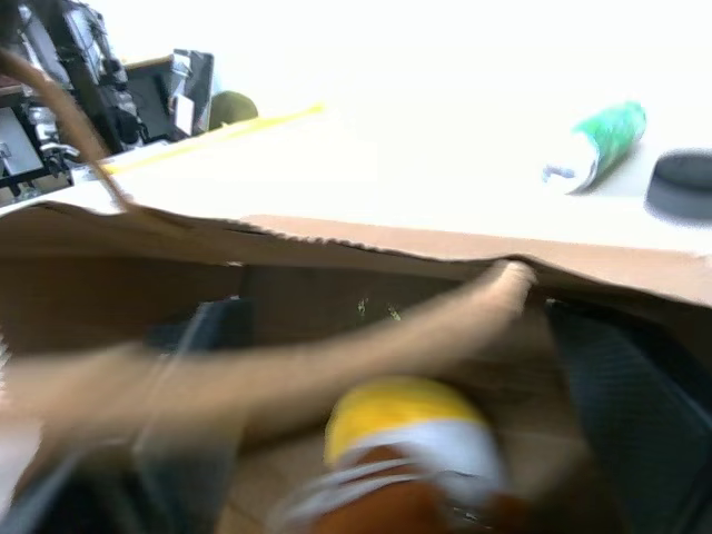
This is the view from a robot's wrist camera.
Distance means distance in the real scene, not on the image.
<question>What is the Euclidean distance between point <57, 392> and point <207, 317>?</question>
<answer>Roughly 2.8 cm.</answer>
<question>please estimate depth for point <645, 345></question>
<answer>Somewhere near 6.8 cm.</answer>
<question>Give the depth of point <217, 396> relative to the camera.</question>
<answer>About 7.0 cm.</answer>
